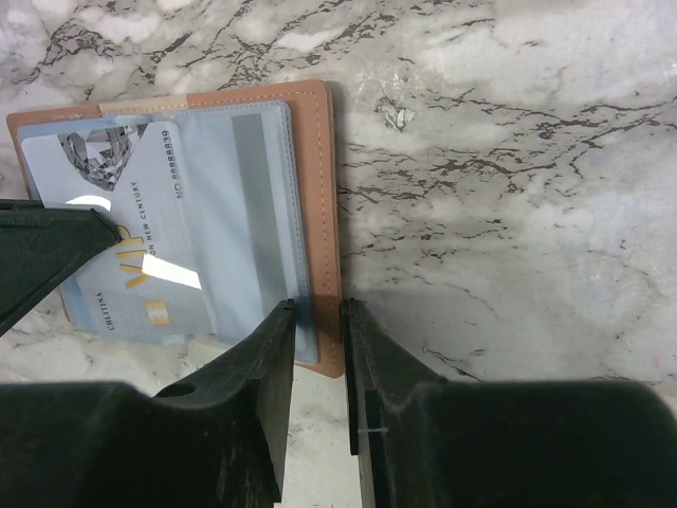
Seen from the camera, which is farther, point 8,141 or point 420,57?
point 8,141

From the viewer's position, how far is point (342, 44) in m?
0.12

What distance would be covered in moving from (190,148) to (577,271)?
0.13m

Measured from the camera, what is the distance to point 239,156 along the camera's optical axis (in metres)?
0.14

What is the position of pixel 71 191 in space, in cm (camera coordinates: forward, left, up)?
(15.2, 10.0, 2.4)

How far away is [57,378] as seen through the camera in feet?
0.82

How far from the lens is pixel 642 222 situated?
0.358 feet

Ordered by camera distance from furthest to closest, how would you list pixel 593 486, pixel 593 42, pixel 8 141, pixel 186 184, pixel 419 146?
pixel 8 141, pixel 186 184, pixel 419 146, pixel 593 42, pixel 593 486

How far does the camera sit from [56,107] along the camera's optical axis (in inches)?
7.05

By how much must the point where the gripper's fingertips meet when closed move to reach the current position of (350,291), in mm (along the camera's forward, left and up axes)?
(1, -9, 7)

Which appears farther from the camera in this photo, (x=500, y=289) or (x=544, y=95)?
(x=500, y=289)

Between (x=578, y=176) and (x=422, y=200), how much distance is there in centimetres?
4.3

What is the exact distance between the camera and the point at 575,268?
11.9cm

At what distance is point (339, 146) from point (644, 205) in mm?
88

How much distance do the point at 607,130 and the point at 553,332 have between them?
0.196 ft

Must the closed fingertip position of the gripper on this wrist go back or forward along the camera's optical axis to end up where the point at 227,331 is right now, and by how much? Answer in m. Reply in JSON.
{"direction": "forward", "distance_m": 0.021}

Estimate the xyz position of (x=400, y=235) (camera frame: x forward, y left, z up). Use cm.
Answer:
(13.6, -1.9, 0.7)

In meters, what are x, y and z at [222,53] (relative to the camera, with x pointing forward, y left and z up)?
(0.141, 0.041, 0.070)

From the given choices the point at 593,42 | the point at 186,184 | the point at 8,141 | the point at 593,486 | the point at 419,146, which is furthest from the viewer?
the point at 8,141

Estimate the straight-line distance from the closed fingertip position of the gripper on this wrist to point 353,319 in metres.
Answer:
0.03

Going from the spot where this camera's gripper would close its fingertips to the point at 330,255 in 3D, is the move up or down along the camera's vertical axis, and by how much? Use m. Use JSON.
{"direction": "up", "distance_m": 0.020}

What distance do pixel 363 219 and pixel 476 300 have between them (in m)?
0.04

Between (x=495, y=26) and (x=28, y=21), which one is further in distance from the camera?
(x=28, y=21)

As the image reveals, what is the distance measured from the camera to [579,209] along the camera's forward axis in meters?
0.11

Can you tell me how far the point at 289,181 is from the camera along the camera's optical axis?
13.5 centimetres

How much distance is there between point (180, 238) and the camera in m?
0.16

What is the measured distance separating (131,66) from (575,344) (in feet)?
0.60
